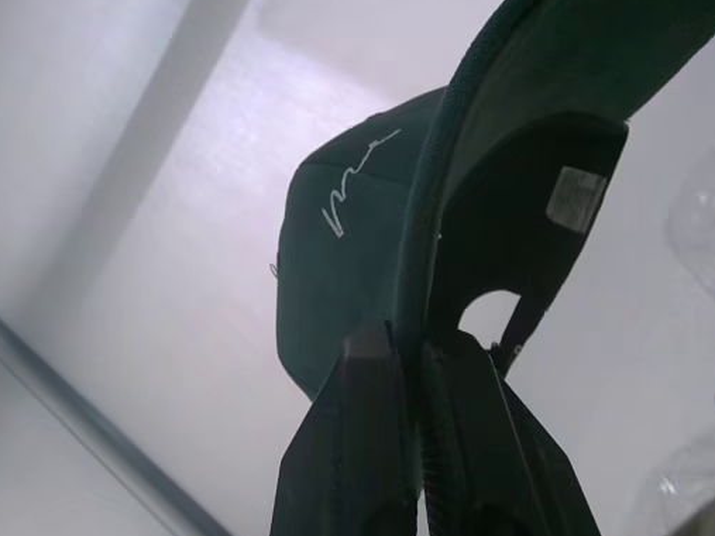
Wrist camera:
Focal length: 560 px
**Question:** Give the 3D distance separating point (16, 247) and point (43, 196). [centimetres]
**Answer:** 9.7cm

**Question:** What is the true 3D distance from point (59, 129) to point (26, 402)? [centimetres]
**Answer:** 43.2cm

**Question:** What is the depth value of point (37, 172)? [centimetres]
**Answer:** 85.0cm

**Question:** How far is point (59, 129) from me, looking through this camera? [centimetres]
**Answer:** 83.2cm

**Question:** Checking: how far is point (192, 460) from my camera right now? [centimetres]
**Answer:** 78.9cm

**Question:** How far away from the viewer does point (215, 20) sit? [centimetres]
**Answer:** 73.0cm

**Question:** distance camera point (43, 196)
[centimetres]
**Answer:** 85.0cm

